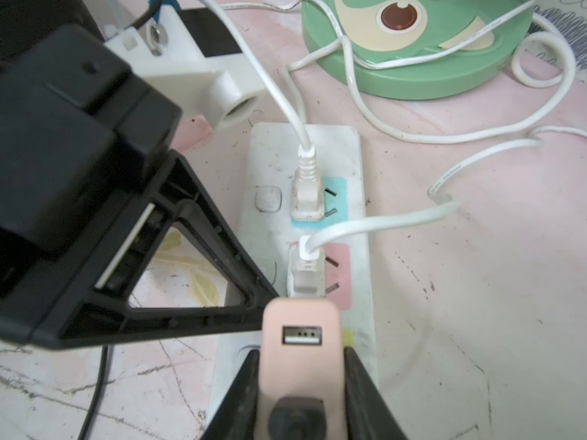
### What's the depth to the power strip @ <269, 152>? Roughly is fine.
19 cm

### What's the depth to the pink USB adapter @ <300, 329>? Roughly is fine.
8 cm

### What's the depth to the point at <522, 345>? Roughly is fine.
15 cm

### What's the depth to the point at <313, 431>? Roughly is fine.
6 cm

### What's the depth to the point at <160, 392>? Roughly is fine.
14 cm

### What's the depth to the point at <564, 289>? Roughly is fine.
16 cm

